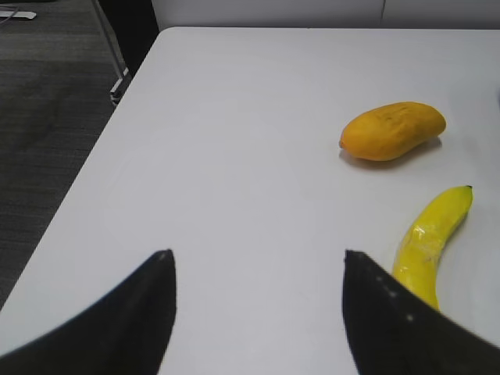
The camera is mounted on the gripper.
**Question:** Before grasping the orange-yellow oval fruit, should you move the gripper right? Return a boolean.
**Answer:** true

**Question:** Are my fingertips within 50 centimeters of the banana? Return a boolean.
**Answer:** true

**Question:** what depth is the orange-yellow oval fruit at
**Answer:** 41.2 centimeters

